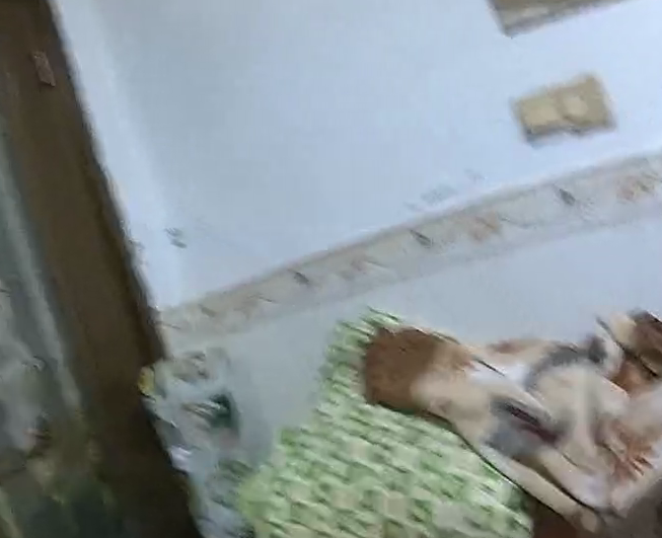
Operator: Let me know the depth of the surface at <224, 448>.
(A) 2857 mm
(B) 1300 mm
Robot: B
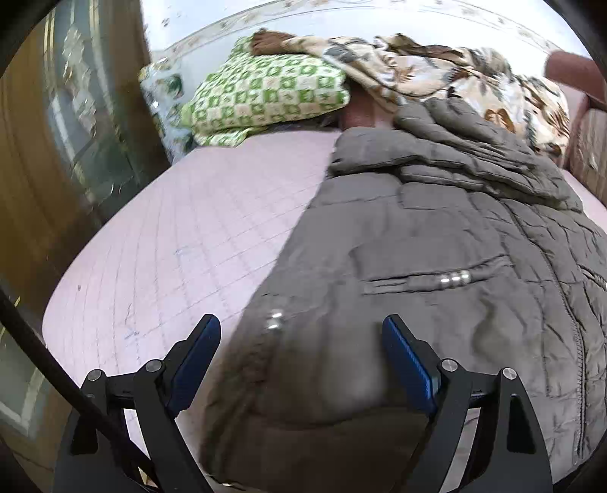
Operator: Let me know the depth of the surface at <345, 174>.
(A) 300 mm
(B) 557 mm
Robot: A
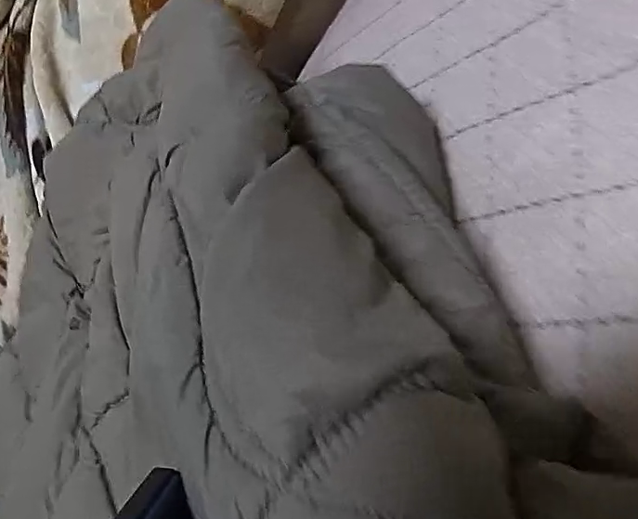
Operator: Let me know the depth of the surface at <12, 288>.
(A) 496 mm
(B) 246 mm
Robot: A
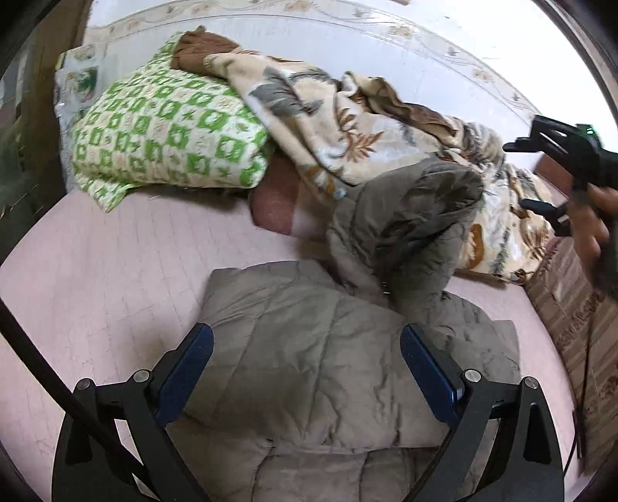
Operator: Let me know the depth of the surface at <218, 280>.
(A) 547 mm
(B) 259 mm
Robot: B
